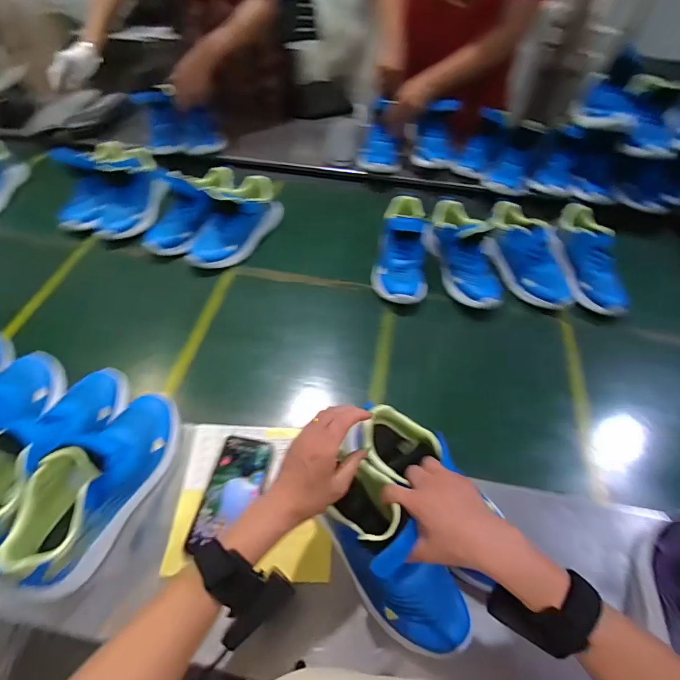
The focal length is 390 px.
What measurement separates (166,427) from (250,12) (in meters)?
0.957

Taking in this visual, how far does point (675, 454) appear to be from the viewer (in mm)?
710

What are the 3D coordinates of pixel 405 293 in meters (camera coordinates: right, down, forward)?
(0.128, -0.090, 0.762)

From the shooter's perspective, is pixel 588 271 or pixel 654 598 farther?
pixel 588 271

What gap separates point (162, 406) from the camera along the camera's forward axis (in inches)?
22.80

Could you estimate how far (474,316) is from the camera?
31.52 inches

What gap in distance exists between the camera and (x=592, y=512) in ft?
1.770

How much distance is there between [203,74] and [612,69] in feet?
3.078

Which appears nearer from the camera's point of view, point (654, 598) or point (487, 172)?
point (654, 598)

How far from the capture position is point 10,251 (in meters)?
1.029

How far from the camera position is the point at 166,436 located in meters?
0.558

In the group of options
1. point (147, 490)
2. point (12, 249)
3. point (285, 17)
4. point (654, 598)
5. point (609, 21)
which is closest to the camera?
point (654, 598)

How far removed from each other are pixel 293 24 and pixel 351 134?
0.856 m

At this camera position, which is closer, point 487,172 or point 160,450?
point 160,450

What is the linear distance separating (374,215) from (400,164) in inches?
5.44

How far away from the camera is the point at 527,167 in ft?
2.957

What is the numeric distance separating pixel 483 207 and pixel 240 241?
551mm

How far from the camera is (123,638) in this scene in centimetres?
30.2

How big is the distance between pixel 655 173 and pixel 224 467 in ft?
3.629

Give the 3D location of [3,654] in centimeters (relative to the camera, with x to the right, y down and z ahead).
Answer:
(-83.1, 77.7, 96.6)

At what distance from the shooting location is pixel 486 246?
788 millimetres

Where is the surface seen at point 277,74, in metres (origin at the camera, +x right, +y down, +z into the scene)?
(-0.186, -0.786, 1.156)

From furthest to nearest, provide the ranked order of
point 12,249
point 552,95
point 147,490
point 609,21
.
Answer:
point 552,95
point 12,249
point 609,21
point 147,490
